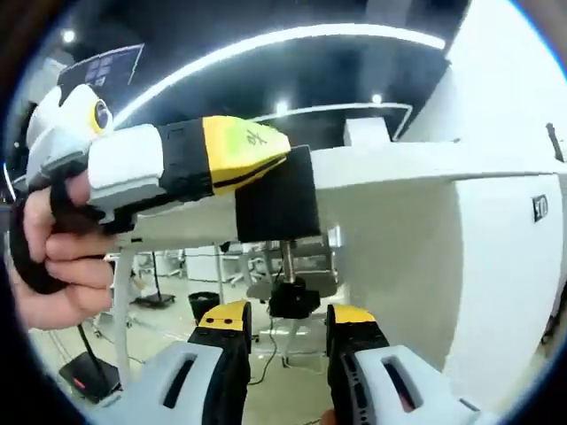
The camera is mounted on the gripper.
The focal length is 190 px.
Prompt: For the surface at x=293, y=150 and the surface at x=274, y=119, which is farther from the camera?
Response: surface at x=274, y=119

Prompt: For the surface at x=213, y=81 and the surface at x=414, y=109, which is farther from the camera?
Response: surface at x=414, y=109

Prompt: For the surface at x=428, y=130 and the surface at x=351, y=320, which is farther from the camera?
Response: surface at x=428, y=130

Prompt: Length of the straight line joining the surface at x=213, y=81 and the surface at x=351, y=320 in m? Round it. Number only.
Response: 3.1

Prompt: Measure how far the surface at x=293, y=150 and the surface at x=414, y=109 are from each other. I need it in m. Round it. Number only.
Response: 4.0

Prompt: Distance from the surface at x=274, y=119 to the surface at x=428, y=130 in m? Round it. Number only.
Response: 2.8

